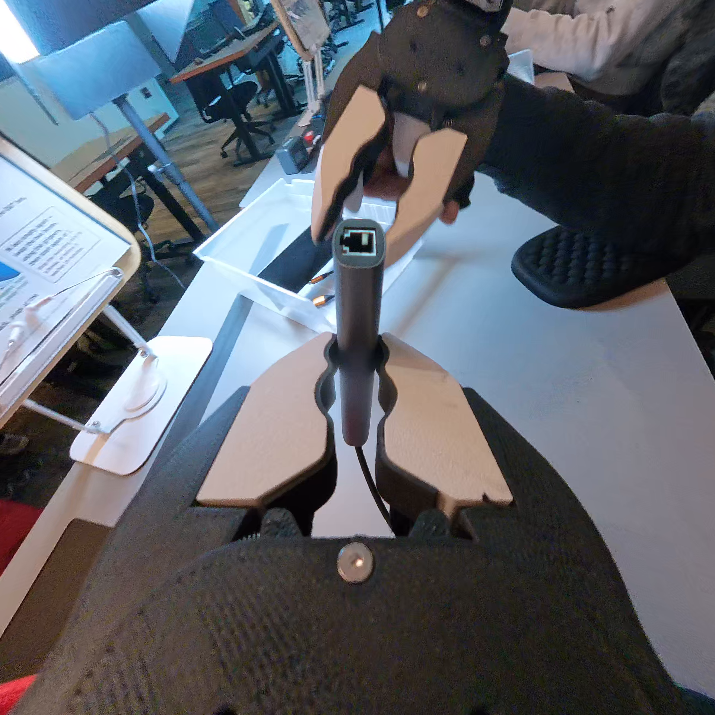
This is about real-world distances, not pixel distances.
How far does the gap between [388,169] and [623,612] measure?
0.855ft

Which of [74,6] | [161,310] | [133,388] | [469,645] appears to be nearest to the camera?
[469,645]

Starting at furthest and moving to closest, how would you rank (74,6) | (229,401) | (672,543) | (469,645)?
(74,6), (672,543), (229,401), (469,645)

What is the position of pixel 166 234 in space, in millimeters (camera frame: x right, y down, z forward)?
(-1708, -1105, 2685)

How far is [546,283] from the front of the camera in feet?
1.17

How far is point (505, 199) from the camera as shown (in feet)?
1.60

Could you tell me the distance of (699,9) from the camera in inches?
23.07

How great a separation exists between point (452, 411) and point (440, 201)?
14.5 centimetres

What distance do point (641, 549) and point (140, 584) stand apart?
1.049ft

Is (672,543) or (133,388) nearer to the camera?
(672,543)

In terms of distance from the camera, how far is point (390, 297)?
1.453 feet

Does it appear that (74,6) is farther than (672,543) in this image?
Yes

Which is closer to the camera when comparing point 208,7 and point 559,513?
point 559,513

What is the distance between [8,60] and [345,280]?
2.155ft

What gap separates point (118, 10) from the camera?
1.019ft

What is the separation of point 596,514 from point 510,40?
97.5 cm

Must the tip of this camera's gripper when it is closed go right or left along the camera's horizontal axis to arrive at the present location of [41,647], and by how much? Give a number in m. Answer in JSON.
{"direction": "left", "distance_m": 0.328}

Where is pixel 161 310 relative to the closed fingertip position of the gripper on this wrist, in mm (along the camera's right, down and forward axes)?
(-1289, -304, 1832)

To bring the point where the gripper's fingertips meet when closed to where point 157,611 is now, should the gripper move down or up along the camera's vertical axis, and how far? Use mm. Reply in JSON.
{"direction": "down", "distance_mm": 46}

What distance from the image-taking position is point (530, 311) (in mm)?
362

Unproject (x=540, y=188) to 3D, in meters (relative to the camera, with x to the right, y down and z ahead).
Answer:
(0.178, -0.165, 0.293)

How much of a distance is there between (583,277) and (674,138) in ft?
0.43

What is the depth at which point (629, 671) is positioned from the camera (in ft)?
0.14

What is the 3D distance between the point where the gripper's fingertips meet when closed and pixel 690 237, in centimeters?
40.6

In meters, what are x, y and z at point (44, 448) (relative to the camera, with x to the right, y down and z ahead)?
(-1.631, 0.473, 1.565)

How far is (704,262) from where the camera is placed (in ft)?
1.27

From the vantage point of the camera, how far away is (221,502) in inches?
2.47
